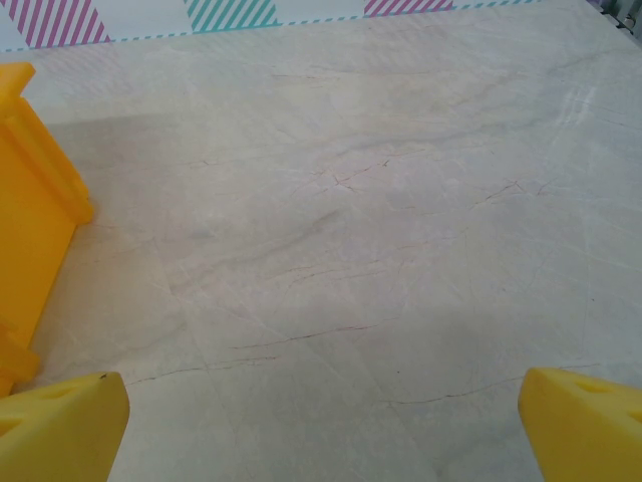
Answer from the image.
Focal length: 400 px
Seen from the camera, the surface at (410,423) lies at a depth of 0.15 meters.
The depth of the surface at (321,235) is 0.21 meters.
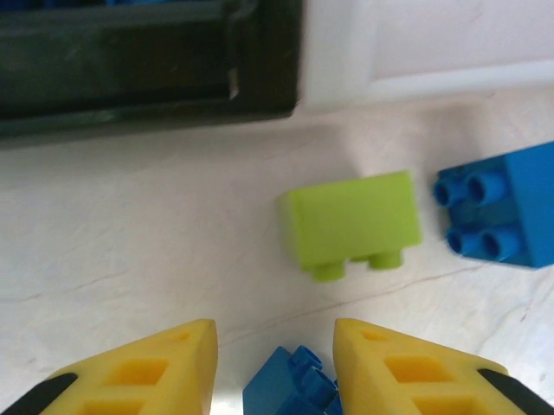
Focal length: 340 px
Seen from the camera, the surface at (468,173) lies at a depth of 0.10 meters.
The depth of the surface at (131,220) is 0.11 meters.
